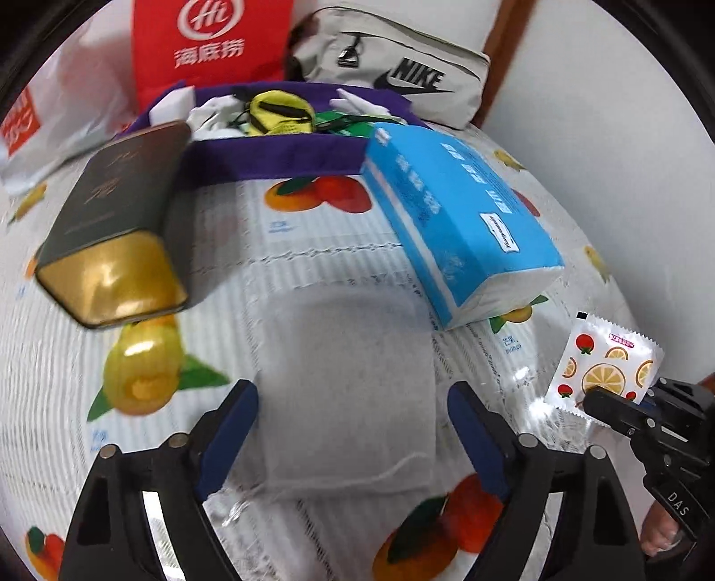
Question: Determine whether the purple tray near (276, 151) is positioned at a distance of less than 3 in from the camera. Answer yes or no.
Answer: no

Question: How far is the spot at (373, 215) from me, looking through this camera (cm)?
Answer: ~19.9 cm

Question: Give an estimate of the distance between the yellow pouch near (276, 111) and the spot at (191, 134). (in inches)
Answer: ~4.8 in

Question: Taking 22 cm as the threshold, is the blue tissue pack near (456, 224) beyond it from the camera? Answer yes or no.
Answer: no

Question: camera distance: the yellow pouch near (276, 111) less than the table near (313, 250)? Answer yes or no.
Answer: no

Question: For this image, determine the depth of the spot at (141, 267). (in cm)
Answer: ~9.3 cm

